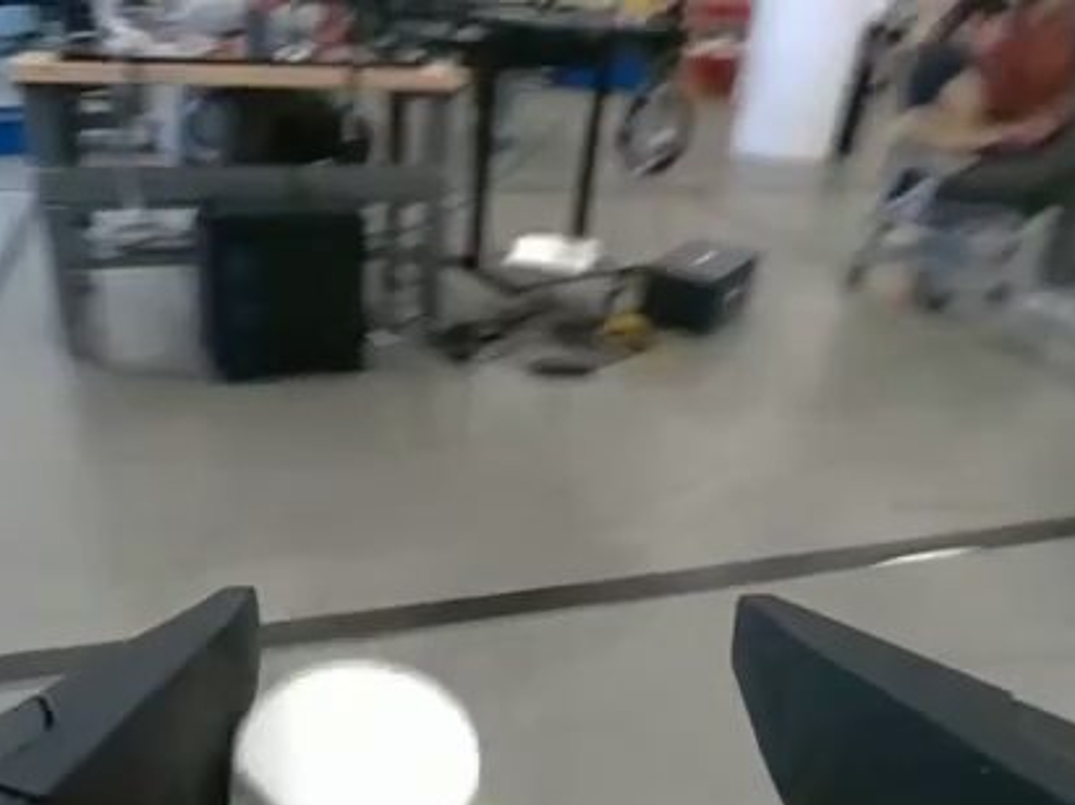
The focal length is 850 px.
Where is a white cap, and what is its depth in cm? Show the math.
Position in the image: (354, 767)
Edges: (231, 799), (477, 799)
Size in the image = 477 - 231 = 246 px
Actual size: about 2.6 cm
Distance = focal length * actual size / size in the image = 850 * 2.6 / 246 = 9.0 cm
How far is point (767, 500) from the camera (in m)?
2.080
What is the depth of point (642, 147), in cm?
293.7
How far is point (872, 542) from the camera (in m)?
1.943
